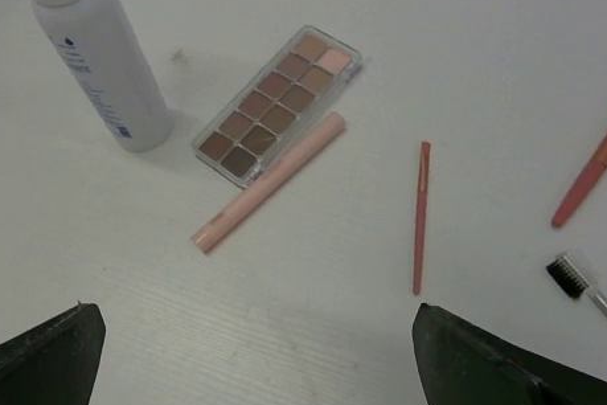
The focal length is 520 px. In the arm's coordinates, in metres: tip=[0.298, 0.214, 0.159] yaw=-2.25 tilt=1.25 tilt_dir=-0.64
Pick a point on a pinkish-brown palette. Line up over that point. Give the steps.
Pinkish-brown palette: at (279, 106)
Spot straight below the gripper: (290, 387)
Error right in the picture: about -0.003 m
Error up in the picture: about 0.189 m
Picture right, in the arm's axes = (cos(yaw), sin(yaw)) = (cos(-2.25), sin(-2.25)) = (-0.628, -0.778)
Picture up, in the arm's axes = (-sin(yaw), cos(yaw)) = (0.778, -0.628)
Move = error right * picture right + error up * picture up = -0.003 * (-0.628, -0.778) + 0.189 * (0.778, -0.628) = (0.149, -0.116) m
Target = tip + move = (0.298, 0.214) + (0.149, -0.116) = (0.447, 0.098) m
Length of the move = sqrt(0.149^2 + (-0.116)^2) = 0.189 m
Lined up before the move (within 0.02 m)? 0.189 >= 0.02, so no
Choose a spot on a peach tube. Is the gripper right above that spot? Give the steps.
Peach tube: at (267, 181)
Spot straight below the gripper: (290, 387)
Error right in the picture: about -0.012 m
Error up in the picture: about 0.128 m
Picture right, in the arm's axes = (cos(yaw), sin(yaw)) = (cos(-2.25), sin(-2.25)) = (-0.628, -0.778)
Picture up, in the arm's axes = (-sin(yaw), cos(yaw)) = (0.778, -0.628)
Move = error right * picture right + error up * picture up = -0.012 * (-0.628, -0.778) + 0.128 * (0.778, -0.628) = (0.107, -0.071) m
Target = tip + move = (0.298, 0.214) + (0.107, -0.071) = (0.405, 0.143) m
Length of the move = sqrt(0.107^2 + (-0.071)^2) = 0.128 m
Lined up (within 0.02 m)? 0.128 >= 0.02, so no
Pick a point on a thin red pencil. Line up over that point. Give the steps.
Thin red pencil: at (421, 217)
Spot straight below the gripper: (290, 387)
Error right in the picture: about 0.083 m
Error up in the picture: about 0.101 m
Picture right, in the arm's axes = (cos(yaw), sin(yaw)) = (cos(-2.25), sin(-2.25)) = (-0.628, -0.778)
Picture up, in the arm's axes = (-sin(yaw), cos(yaw)) = (0.778, -0.628)
Move = error right * picture right + error up * picture up = 0.083 * (-0.628, -0.778) + 0.101 * (0.778, -0.628) = (0.026, -0.128) m
Target = tip + move = (0.298, 0.214) + (0.026, -0.128) = (0.324, 0.086) m
Length of the move = sqrt(0.026^2 + (-0.128)^2) = 0.131 m
Lined up before the move (within 0.02 m)? 0.131 >= 0.02, so no
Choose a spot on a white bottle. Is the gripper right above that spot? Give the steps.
White bottle: at (95, 48)
Spot straight below the gripper: (290, 387)
Error right in the picture: about -0.093 m
Error up in the picture: about 0.163 m
Picture right, in the arm's axes = (cos(yaw), sin(yaw)) = (cos(-2.25), sin(-2.25)) = (-0.628, -0.778)
Picture up, in the arm's axes = (-sin(yaw), cos(yaw)) = (0.778, -0.628)
Move = error right * picture right + error up * picture up = -0.093 * (-0.628, -0.778) + 0.163 * (0.778, -0.628) = (0.185, -0.030) m
Target = tip + move = (0.298, 0.214) + (0.185, -0.030) = (0.483, 0.184) m
Length of the move = sqrt(0.185^2 + (-0.030)^2) = 0.187 m
Lined up (within 0.02 m)? 0.187 >= 0.02, so no
